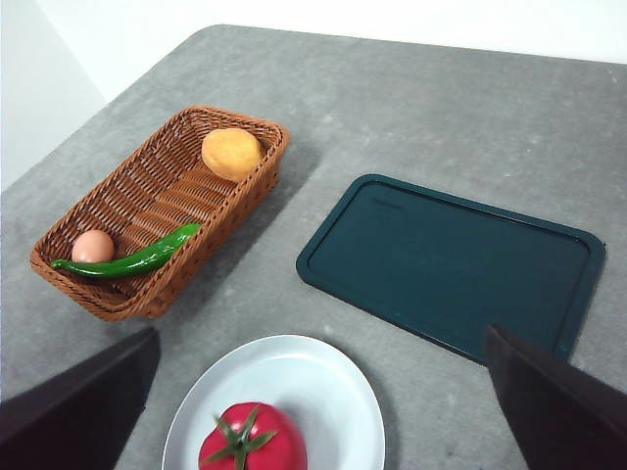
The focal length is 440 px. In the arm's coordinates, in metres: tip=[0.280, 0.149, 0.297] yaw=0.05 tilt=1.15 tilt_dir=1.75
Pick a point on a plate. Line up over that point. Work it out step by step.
Plate: at (314, 391)
Where the gripper would land: below the image
Gap right in the image ≈ -0.076 m
Gap up in the image ≈ 0.102 m
Image right, in the arm's axes = (cos(yaw), sin(yaw)) = (cos(0.05), sin(0.05)) = (0.999, 0.050)
Image up, in the arm's axes = (-sin(yaw), cos(yaw)) = (-0.050, 0.999)
Move = gap right * image right + gap up * image up = -0.076 * (0.999, 0.050) + 0.102 * (-0.050, 0.999) = (-0.081, 0.098) m
Goal = tip + move = (0.280, 0.149) + (-0.081, 0.098) = (0.199, 0.247) m
Distance to move = sqrt((-0.081)^2 + 0.098^2) = 0.127 m
Lined up before the move (within 0.02 m)? 0.127 >= 0.02, so no
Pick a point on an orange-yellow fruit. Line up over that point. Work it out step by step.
Orange-yellow fruit: at (232, 153)
Where the gripper would land: below the image
Gap right in the image ≈ -0.155 m
Gap up in the image ≈ 0.362 m
Image right, in the arm's axes = (cos(yaw), sin(yaw)) = (cos(0.05), sin(0.05)) = (0.999, 0.050)
Image up, in the arm's axes = (-sin(yaw), cos(yaw)) = (-0.050, 0.999)
Move = gap right * image right + gap up * image up = -0.155 * (0.999, 0.050) + 0.362 * (-0.050, 0.999) = (-0.173, 0.354) m
Goal = tip + move = (0.280, 0.149) + (-0.173, 0.354) = (0.107, 0.503) m
Distance to move = sqrt((-0.173)^2 + 0.354^2) = 0.394 m
Lined up before the move (within 0.02 m)? 0.394 >= 0.02, so no
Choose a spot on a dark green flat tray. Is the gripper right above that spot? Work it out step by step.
Dark green flat tray: at (451, 264)
Where the gripper would land: below the image
Gap right in the image ≈ 0.062 m
Gap up in the image ≈ 0.213 m
Image right, in the arm's axes = (cos(yaw), sin(yaw)) = (cos(0.05), sin(0.05)) = (0.999, 0.050)
Image up, in the arm's axes = (-sin(yaw), cos(yaw)) = (-0.050, 0.999)
Move = gap right * image right + gap up * image up = 0.062 * (0.999, 0.050) + 0.213 * (-0.050, 0.999) = (0.051, 0.216) m
Goal = tip + move = (0.280, 0.149) + (0.051, 0.216) = (0.331, 0.365) m
Distance to move = sqrt(0.051^2 + 0.216^2) = 0.222 m
Lined up (within 0.02 m)? 0.222 >= 0.02, so no
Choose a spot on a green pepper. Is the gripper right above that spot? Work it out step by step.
Green pepper: at (131, 257)
Where the gripper would land: below the image
Gap right in the image ≈ -0.274 m
Gap up in the image ≈ 0.255 m
Image right, in the arm's axes = (cos(yaw), sin(yaw)) = (cos(0.05), sin(0.05)) = (0.999, 0.050)
Image up, in the arm's axes = (-sin(yaw), cos(yaw)) = (-0.050, 0.999)
Move = gap right * image right + gap up * image up = -0.274 * (0.999, 0.050) + 0.255 * (-0.050, 0.999) = (-0.286, 0.241) m
Goal = tip + move = (0.280, 0.149) + (-0.286, 0.241) = (-0.006, 0.390) m
Distance to move = sqrt((-0.286)^2 + 0.241^2) = 0.374 m
Lined up (within 0.02 m)? 0.374 >= 0.02, so no
